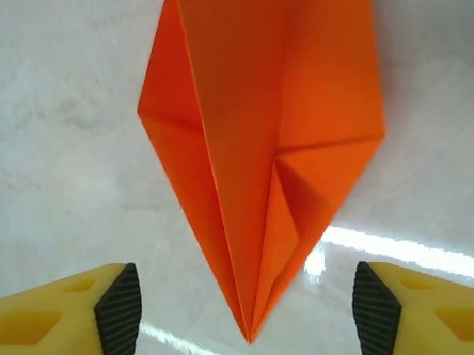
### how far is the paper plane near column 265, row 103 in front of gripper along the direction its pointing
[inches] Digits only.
3.2

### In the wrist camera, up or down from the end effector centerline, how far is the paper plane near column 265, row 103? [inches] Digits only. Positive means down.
-0.3

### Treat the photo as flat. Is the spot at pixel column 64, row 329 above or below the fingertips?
below

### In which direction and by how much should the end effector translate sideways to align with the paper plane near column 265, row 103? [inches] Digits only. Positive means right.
0.3

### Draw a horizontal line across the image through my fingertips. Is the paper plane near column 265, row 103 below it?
no

